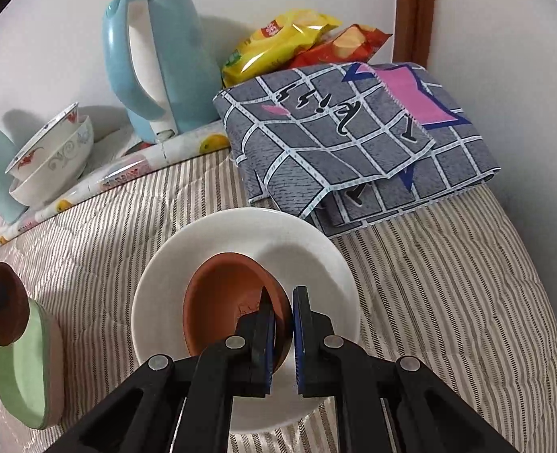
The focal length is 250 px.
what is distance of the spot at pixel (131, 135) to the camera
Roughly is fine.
The z-distance from the camera to the spot at pixel (131, 135) is 35 centimeters.

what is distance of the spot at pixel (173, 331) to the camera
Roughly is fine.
The z-distance from the camera to the spot at pixel (173, 331) is 13 centimeters.

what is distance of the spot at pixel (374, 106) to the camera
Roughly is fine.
The z-distance from the camera to the spot at pixel (374, 106) is 22 centimeters.

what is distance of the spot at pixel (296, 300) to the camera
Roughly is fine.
The z-distance from the camera to the spot at pixel (296, 300) is 11 centimeters.

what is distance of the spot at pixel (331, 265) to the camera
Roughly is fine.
The z-distance from the camera to the spot at pixel (331, 265) is 12 centimeters.

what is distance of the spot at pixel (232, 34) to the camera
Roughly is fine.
The z-distance from the camera to the spot at pixel (232, 34) is 32 centimeters.

